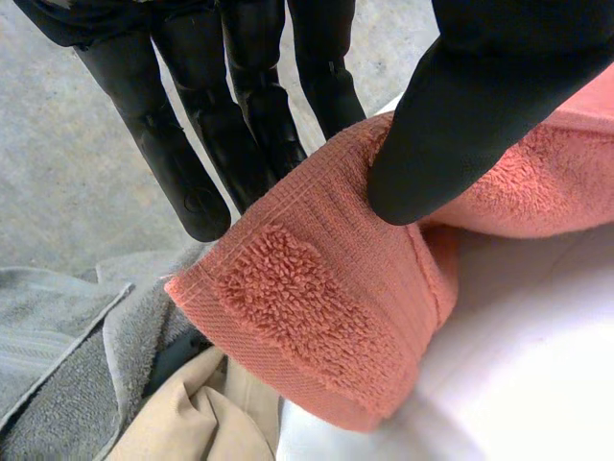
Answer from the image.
the spot at pixel (172, 226) or the spot at pixel (193, 423) in front = the spot at pixel (193, 423)
depth at the spot at pixel (179, 371) = 282 mm
Distance (the spot at pixel (64, 206), the spot at pixel (201, 351)) = 449 mm
farther object (the spot at pixel (64, 206) | the spot at pixel (201, 351)) = the spot at pixel (64, 206)
the spot at pixel (99, 93) z-depth = 590 mm
